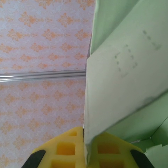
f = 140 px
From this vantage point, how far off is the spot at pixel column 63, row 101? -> ~73.6 cm
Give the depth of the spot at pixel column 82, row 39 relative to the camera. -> ~56.4 cm
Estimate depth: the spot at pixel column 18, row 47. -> ~57.0 cm
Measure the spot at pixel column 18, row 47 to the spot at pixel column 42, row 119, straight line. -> ~35.1 cm
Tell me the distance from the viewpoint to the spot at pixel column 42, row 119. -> ~68.6 cm
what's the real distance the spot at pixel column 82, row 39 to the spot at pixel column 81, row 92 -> ~31.0 cm
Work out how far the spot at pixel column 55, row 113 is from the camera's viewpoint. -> ~70.5 cm
